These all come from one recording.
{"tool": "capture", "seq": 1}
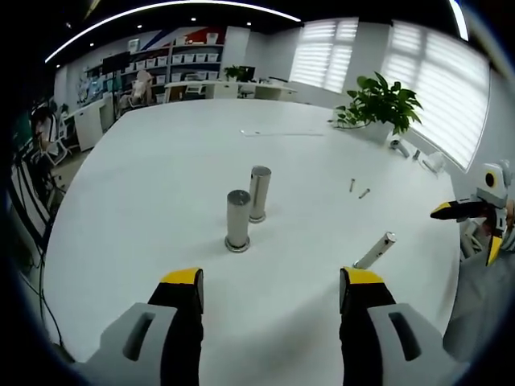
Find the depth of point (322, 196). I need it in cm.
26 centimetres

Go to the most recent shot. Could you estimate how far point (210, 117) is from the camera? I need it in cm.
49 centimetres

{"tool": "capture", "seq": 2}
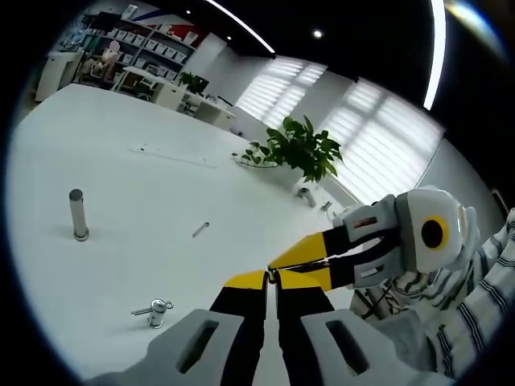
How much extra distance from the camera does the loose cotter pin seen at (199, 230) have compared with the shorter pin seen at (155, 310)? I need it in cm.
19 centimetres

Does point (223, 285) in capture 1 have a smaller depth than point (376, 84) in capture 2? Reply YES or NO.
YES

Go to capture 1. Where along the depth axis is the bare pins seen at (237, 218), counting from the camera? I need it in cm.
14 centimetres

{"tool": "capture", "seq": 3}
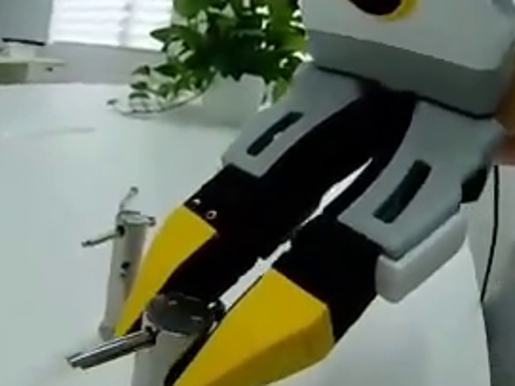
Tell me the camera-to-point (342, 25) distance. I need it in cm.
13 centimetres

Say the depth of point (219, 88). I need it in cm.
86 centimetres

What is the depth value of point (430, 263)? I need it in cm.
11 centimetres

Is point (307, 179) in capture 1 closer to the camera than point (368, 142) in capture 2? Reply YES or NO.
YES

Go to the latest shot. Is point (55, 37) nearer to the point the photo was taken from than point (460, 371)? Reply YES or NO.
NO

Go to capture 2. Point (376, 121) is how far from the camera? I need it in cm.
198 centimetres

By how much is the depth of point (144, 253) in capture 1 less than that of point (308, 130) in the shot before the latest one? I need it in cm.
65 centimetres

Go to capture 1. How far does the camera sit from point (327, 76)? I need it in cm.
250 centimetres

